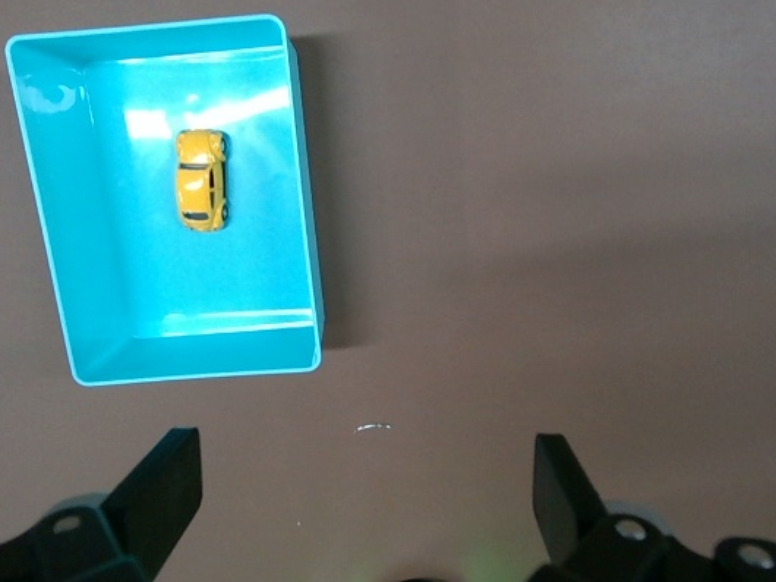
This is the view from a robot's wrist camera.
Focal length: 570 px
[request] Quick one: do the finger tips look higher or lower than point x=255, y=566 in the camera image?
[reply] higher
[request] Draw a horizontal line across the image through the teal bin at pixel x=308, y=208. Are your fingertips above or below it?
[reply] below
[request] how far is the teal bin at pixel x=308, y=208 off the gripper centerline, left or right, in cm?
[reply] left 8.3 centimetres
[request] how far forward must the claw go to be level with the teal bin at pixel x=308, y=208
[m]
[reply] 0.392 metres
